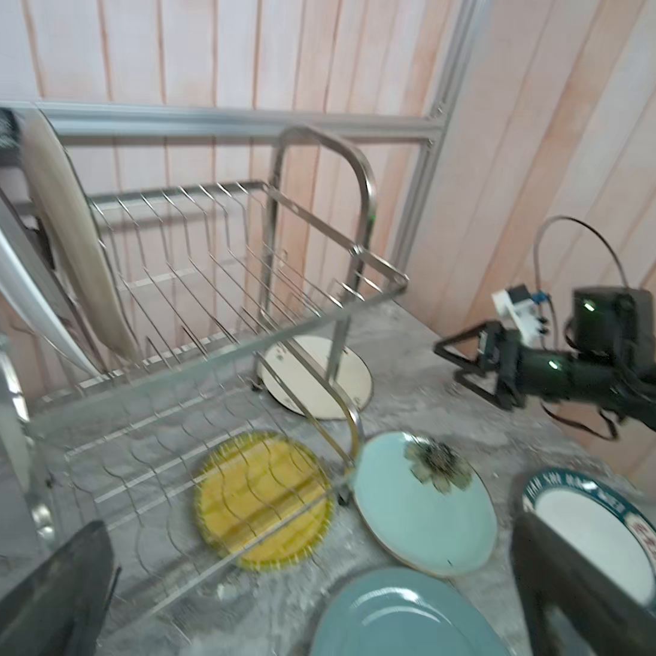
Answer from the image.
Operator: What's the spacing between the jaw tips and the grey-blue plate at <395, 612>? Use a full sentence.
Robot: The distance separating the grey-blue plate at <395, 612> from the fingertips is 44.6 cm.
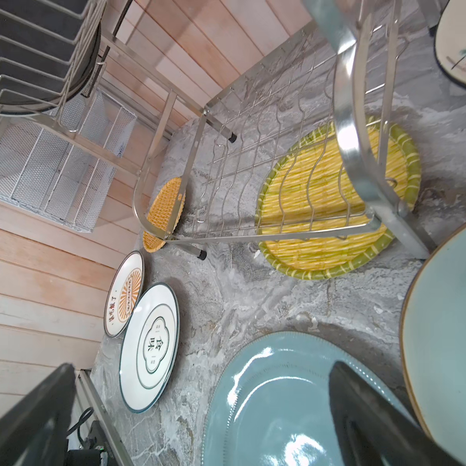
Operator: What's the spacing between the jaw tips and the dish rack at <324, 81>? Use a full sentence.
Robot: The distance separating the dish rack at <324, 81> from the fingertips is 41.6 cm.
